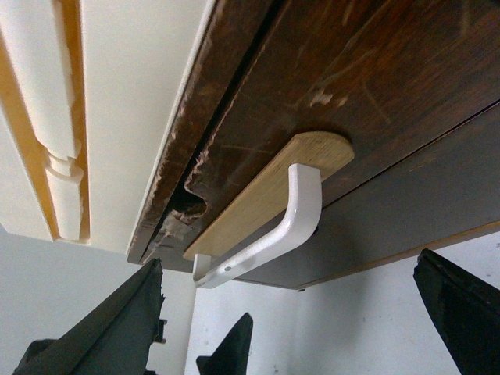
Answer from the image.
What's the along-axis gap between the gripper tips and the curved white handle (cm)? 1.7 cm
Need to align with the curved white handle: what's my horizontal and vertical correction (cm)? right: 1.0 cm and up: 0.1 cm
